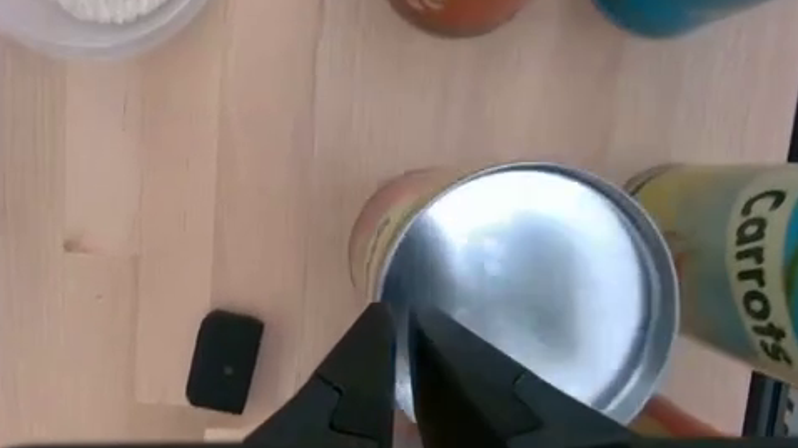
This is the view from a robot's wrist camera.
Prompt: Say which is nearer to the lens: the can near (775, 226) or the small black block near (229, 331). Answer in a sentence.
Response: Out of the can near (775, 226) and the small black block near (229, 331), closest to the camera is the can.

Prompt: What size is the small black block near (229, 331) along its longest edge? Answer in a sentence.
Response: The actual length of the small black block near (229, 331) is close to 60 millimeters.

Prompt: How wide do my fingers need to spread to hold the small black block near (229, 331)? Answer in a sentence.
Response: The true width of the small black block near (229, 331) is 38 millimeters.

